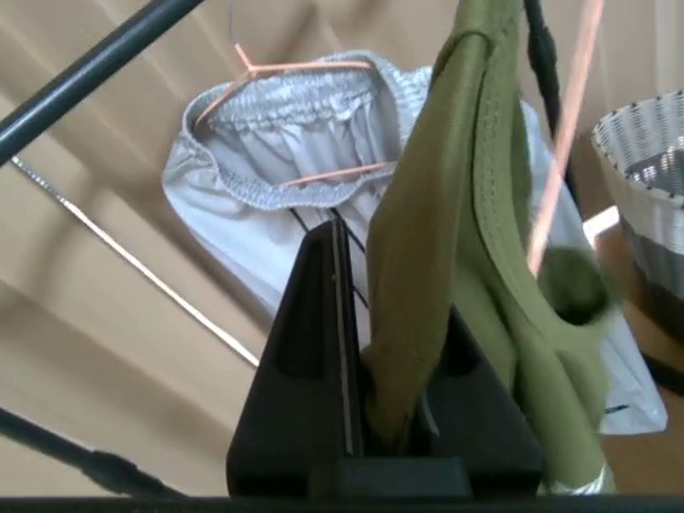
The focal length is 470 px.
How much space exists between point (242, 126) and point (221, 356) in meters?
0.348

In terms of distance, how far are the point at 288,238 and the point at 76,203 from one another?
0.226m

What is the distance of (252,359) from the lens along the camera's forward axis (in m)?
0.662

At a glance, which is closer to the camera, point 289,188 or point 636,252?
point 289,188

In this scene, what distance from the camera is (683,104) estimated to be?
0.916 meters

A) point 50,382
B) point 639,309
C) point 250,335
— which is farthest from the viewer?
point 639,309

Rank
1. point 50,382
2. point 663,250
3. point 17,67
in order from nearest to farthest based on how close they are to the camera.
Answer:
point 17,67, point 50,382, point 663,250

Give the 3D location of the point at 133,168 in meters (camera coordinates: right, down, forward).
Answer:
(-0.224, -0.094, 0.482)

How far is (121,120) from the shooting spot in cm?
47.0

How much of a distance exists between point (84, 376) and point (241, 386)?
22.1 centimetres

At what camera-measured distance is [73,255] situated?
47.8 cm

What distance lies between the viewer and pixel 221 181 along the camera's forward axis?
0.432 meters

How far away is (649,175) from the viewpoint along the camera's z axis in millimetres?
1016

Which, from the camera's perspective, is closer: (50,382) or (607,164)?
(50,382)

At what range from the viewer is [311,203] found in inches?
16.75

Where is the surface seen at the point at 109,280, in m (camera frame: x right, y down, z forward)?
(-0.265, 0.027, 0.510)

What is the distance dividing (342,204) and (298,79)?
4.58 inches

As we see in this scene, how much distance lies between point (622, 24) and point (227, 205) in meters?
0.924

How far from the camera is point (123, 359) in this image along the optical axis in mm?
586

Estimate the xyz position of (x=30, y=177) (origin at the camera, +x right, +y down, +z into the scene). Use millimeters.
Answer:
(-293, -75, 417)

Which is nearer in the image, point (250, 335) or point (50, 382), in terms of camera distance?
point (50, 382)

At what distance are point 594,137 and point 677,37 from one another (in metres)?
0.422

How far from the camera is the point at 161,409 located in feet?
2.126
